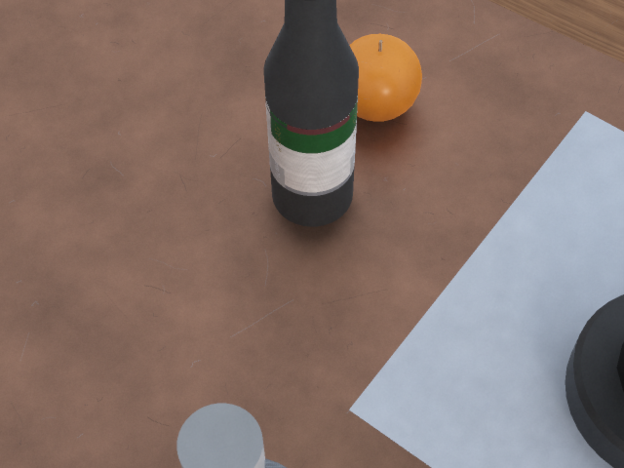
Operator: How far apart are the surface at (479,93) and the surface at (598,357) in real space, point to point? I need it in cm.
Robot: 25.3 cm
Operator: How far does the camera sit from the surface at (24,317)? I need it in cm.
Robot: 73.8 cm
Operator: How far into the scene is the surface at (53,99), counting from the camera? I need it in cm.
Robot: 84.0 cm
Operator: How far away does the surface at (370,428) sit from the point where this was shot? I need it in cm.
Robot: 69.4 cm
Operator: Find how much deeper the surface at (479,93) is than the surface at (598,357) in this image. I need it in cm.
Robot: 16.0 cm
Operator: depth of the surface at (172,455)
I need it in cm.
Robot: 68.5 cm
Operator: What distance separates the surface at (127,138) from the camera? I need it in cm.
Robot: 81.9 cm
